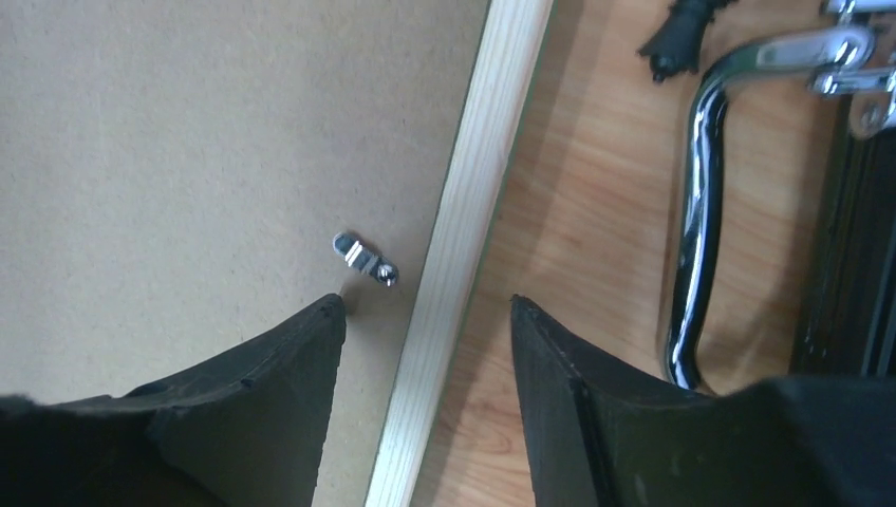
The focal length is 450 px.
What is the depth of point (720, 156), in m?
0.122
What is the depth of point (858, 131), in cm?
9.6
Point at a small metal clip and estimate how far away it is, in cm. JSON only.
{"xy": [362, 259], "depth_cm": 15.0}
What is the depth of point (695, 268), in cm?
12.8
